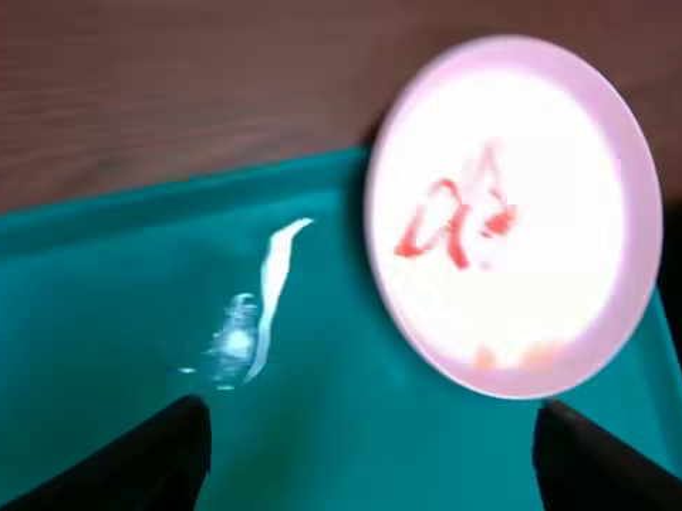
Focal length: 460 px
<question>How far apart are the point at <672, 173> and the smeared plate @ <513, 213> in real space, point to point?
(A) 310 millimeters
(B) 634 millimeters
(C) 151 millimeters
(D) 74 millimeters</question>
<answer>(C) 151 millimeters</answer>
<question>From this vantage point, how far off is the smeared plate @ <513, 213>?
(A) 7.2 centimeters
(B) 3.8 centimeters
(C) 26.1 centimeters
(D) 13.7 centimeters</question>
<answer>(C) 26.1 centimeters</answer>
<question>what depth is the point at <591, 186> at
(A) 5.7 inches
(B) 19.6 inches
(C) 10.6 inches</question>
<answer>(C) 10.6 inches</answer>
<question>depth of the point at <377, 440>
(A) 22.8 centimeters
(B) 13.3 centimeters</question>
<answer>(A) 22.8 centimeters</answer>
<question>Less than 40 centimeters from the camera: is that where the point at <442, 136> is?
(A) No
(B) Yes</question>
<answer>(B) Yes</answer>
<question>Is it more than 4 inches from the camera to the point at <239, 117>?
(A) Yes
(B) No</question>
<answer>(A) Yes</answer>
